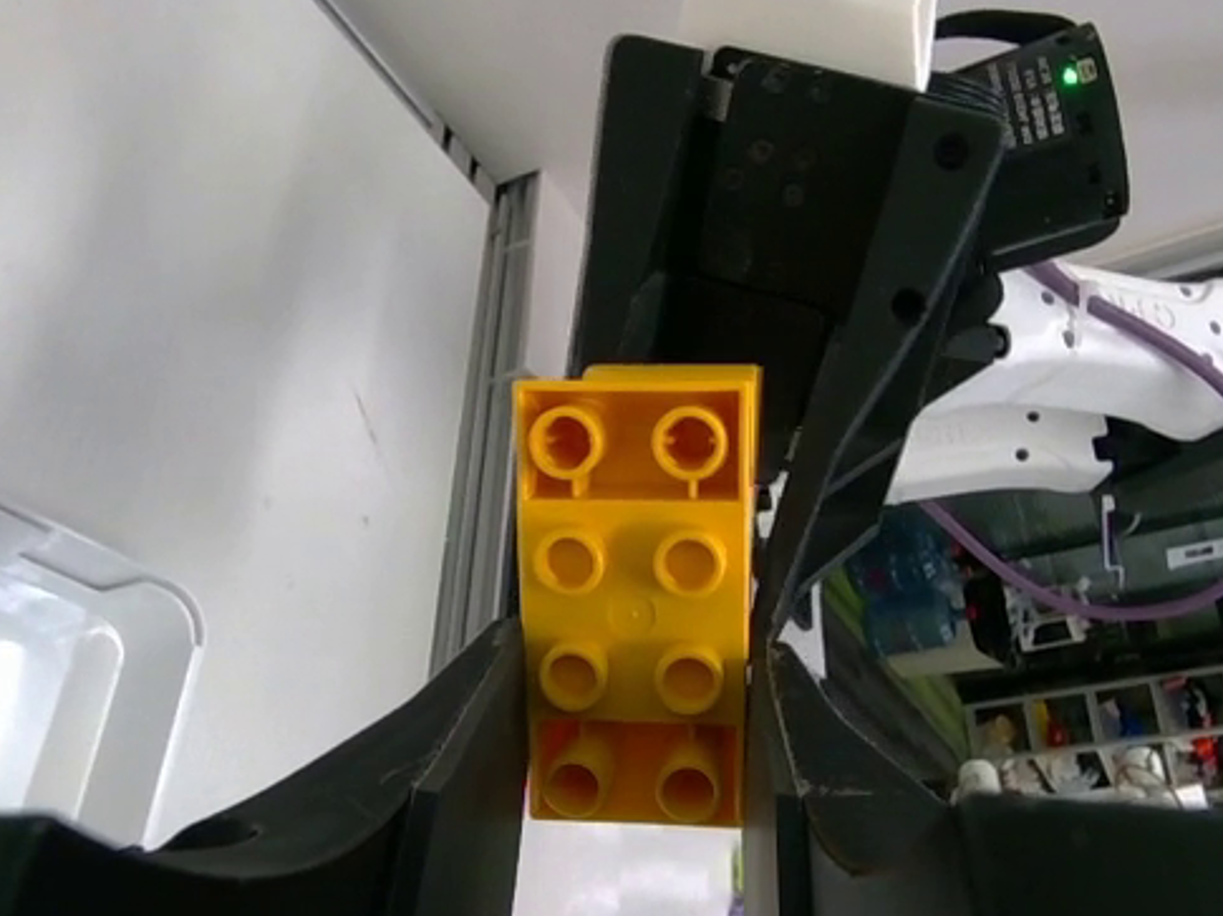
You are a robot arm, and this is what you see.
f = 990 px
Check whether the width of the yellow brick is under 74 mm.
yes
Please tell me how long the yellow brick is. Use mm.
I'd guess 62 mm.
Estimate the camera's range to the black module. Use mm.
Maybe 272 mm.
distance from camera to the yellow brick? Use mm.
The yellow brick sits about 133 mm away.
